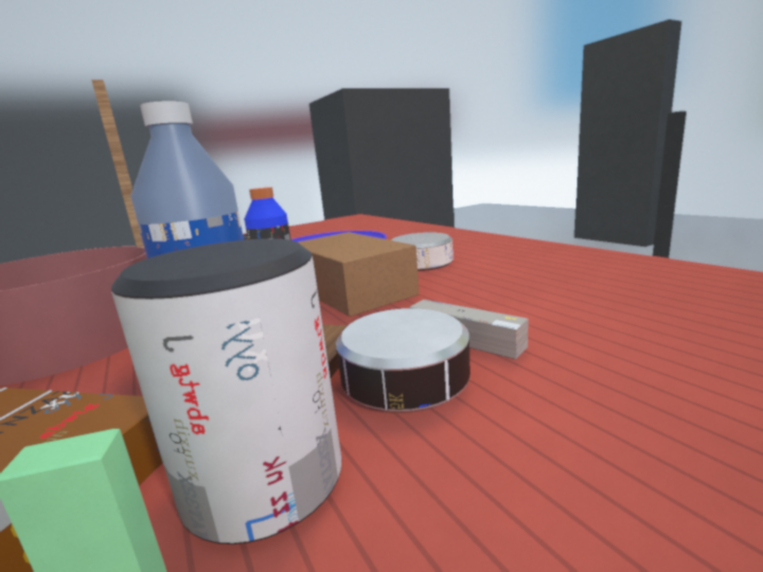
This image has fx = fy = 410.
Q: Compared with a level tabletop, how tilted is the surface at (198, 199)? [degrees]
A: 90°
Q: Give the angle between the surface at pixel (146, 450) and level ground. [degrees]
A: 90°
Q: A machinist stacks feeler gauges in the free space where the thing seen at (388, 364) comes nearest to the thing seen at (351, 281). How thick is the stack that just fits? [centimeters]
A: 9 cm
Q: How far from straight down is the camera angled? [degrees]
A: 73°
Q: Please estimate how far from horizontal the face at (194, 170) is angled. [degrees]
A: 60°
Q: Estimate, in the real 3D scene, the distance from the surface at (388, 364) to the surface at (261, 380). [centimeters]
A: 9 cm
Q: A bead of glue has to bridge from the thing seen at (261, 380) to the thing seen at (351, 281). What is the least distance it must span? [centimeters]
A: 17 cm
